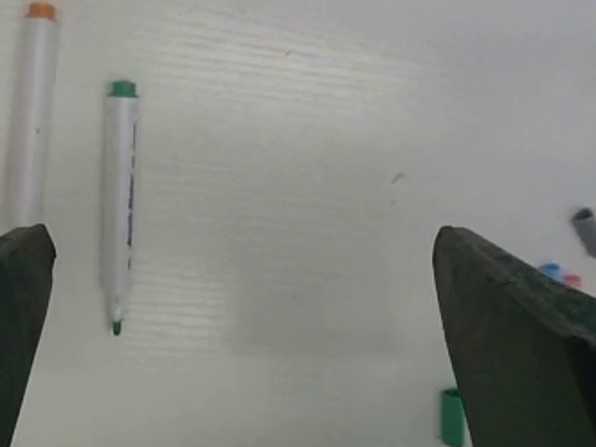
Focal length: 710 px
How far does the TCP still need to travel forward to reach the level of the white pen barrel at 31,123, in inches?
4.5

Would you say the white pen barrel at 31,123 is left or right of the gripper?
left

